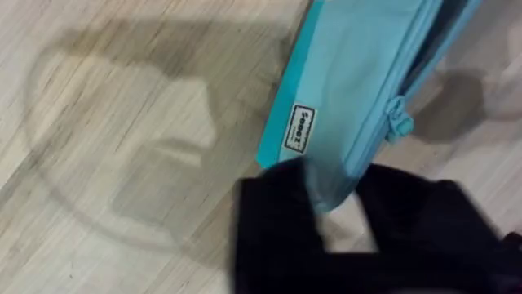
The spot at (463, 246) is 172 millimeters above the work surface.
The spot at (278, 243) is 153 millimeters above the work surface.
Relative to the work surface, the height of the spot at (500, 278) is 185 millimeters.
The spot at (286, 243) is 155 millimeters above the work surface.
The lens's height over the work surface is 241 millimeters.
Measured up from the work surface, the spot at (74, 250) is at 0 millimeters.
